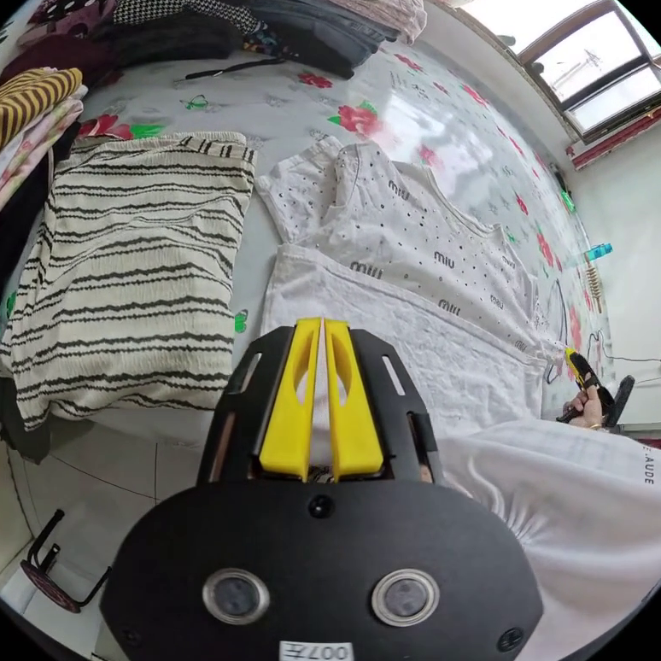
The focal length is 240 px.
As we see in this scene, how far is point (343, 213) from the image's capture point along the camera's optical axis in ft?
0.941

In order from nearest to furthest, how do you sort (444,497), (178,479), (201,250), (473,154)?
(444,497) < (201,250) < (473,154) < (178,479)

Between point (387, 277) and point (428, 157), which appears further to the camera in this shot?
point (428, 157)

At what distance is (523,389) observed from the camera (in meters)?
0.425

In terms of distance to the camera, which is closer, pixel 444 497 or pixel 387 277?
pixel 444 497

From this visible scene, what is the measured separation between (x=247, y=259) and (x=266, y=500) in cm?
25.6

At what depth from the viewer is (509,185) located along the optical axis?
59.2 centimetres

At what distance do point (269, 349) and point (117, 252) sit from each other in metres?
0.186

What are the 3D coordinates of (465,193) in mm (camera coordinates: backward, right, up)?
(-450, 311, 311)

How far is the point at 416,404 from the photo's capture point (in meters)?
0.079

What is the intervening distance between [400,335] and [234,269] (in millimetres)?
218

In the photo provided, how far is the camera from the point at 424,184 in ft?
1.284

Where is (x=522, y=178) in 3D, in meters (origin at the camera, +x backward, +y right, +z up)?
(-0.687, 0.802, 0.618)

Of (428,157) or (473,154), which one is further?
(473,154)

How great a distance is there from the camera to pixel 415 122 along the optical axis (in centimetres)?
44.4

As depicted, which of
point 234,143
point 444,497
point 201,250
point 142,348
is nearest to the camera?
point 444,497

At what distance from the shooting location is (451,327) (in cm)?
35.0

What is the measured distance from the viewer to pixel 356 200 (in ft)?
0.972

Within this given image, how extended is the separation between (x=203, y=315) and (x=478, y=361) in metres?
0.409

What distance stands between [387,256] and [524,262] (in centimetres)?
50.2

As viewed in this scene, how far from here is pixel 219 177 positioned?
23.7 centimetres

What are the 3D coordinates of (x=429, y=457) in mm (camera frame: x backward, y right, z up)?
(-64, 30, -39)

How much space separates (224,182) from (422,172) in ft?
1.193
